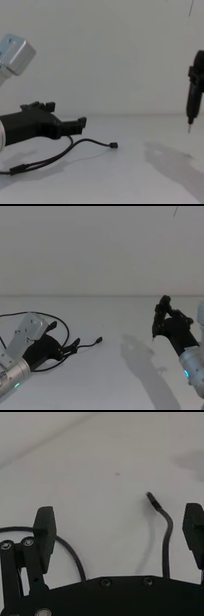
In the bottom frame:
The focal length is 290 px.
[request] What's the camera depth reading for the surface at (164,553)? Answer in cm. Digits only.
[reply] 33.0
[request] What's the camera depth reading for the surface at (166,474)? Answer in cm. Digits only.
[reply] 42.3
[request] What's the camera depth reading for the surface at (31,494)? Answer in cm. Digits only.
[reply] 45.4
